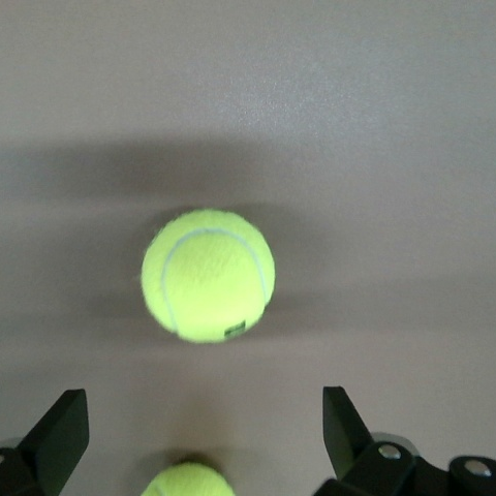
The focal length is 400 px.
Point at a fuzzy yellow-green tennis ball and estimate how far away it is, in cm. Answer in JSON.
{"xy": [207, 264], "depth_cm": 18.3}
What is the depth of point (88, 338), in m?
0.25
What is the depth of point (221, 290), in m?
0.18
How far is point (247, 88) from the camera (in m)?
0.21
